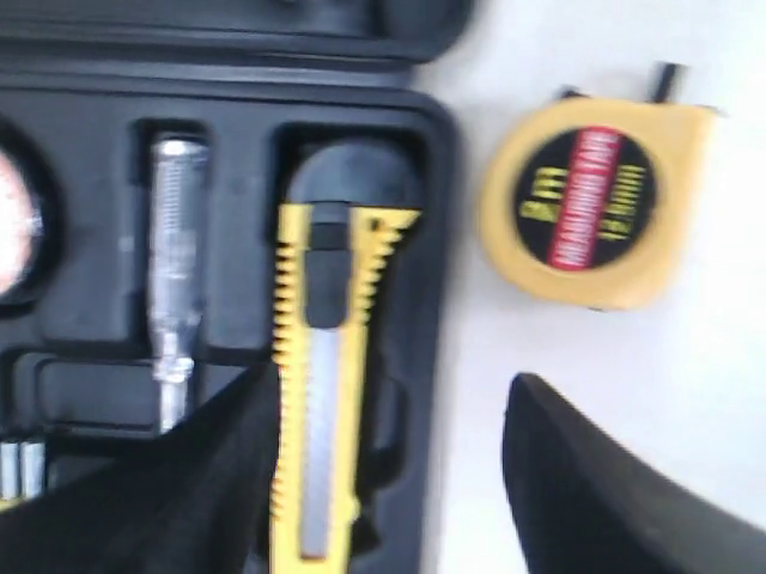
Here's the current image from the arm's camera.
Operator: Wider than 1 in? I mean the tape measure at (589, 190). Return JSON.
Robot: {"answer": true}
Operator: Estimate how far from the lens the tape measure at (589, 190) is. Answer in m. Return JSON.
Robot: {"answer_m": 0.162}
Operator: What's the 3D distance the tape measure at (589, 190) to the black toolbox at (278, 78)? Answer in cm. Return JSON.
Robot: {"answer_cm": 9.0}
